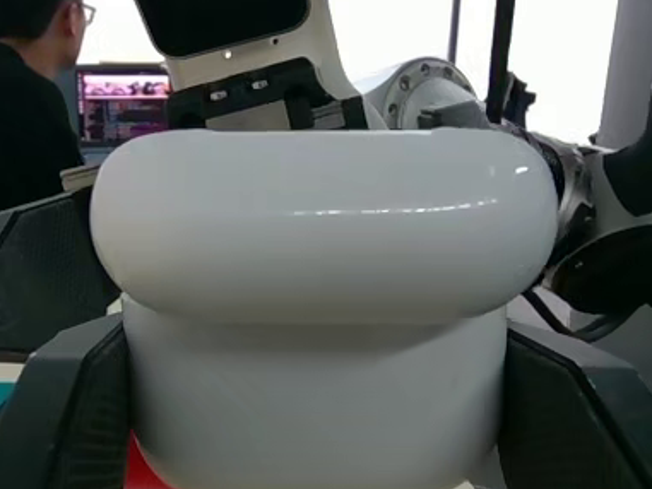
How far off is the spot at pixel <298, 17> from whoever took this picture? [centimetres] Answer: ~16.9 centimetres.
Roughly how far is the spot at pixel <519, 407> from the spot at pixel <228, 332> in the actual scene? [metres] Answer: ~0.039 metres.
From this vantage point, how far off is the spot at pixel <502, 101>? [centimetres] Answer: ~25.5 centimetres.
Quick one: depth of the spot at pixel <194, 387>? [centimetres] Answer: ~8.5 centimetres.
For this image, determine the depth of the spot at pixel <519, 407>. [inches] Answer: ~3.5 inches.
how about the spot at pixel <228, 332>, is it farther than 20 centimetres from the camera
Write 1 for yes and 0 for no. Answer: 0
